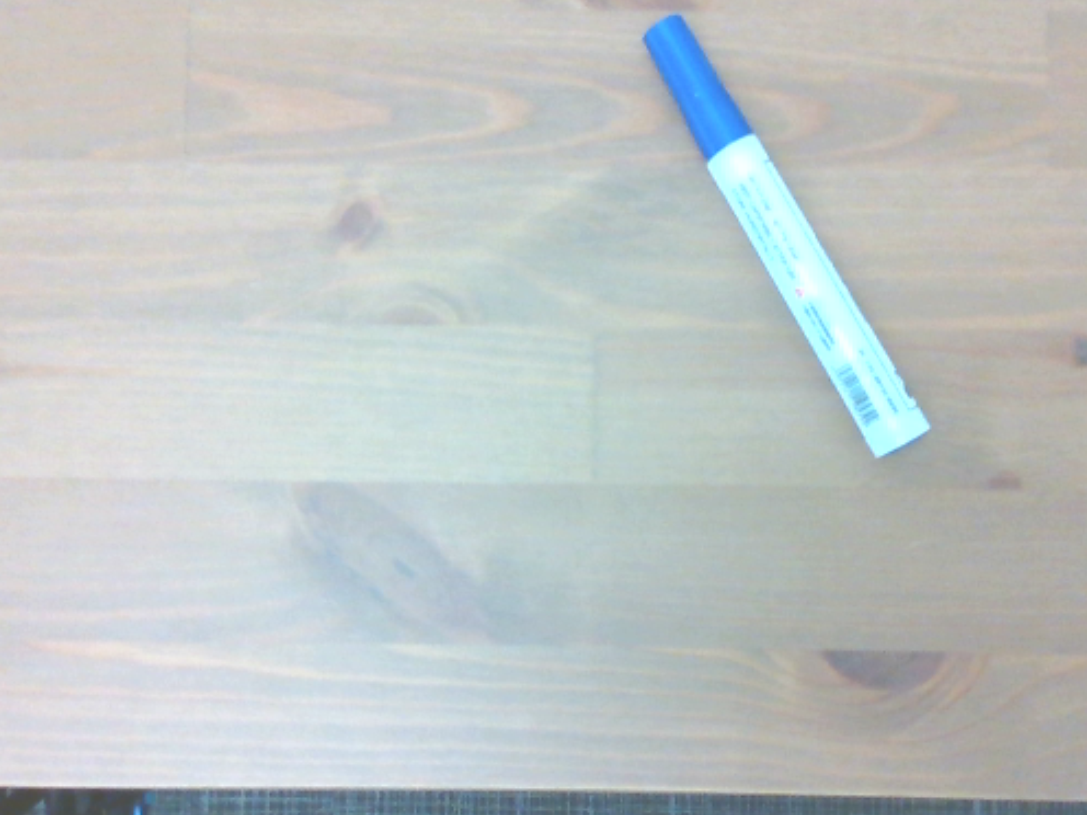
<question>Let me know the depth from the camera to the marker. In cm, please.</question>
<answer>35.8</answer>
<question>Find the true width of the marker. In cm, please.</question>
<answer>1.6</answer>
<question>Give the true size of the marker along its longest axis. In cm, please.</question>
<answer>13.3</answer>
